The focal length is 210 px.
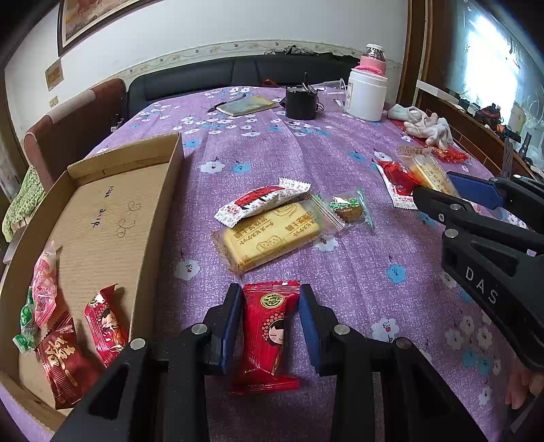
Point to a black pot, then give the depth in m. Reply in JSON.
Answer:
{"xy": [301, 102], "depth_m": 0.305}

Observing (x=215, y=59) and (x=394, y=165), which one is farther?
(x=215, y=59)

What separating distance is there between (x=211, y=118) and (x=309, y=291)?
1.204 feet

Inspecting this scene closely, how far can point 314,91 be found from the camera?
0.985 ft

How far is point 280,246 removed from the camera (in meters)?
0.142

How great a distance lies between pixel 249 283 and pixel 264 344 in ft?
0.152

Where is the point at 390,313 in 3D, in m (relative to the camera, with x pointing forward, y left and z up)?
(0.116, -0.082, -0.053)

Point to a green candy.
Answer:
[26, 320]

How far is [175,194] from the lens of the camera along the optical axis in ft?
0.607

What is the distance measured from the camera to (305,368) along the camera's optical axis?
0.321ft

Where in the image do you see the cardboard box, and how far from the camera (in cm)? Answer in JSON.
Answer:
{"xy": [163, 204], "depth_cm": 14.9}

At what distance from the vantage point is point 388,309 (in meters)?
0.118

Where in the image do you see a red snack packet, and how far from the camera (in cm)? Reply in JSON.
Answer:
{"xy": [269, 326], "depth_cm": 10.2}

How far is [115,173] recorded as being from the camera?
223 millimetres

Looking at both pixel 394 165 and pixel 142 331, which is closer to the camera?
pixel 142 331

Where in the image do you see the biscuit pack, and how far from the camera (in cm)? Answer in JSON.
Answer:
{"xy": [430, 173], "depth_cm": 11.2}

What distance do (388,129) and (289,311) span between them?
1.337 feet

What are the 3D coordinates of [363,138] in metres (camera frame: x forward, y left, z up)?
(0.275, -0.147, 0.148)

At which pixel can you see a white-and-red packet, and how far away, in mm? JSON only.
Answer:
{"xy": [262, 201], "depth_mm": 154}

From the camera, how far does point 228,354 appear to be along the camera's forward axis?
0.241 feet

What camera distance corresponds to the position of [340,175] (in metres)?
0.213

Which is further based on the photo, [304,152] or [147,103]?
[147,103]

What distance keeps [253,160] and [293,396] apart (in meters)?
0.222
